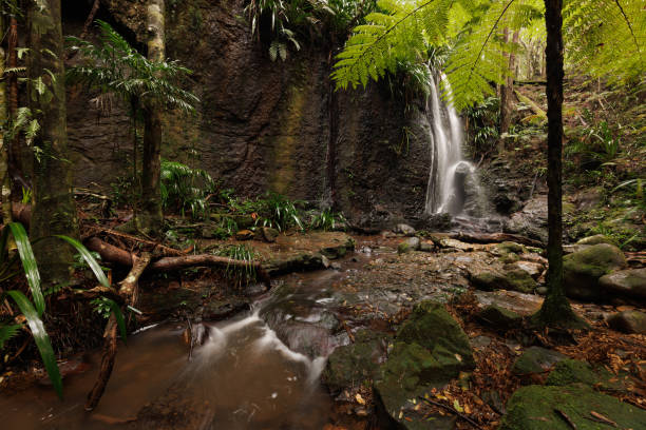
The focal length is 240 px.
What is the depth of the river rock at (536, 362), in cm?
139.6
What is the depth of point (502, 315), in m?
1.919
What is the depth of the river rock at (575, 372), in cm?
118.8
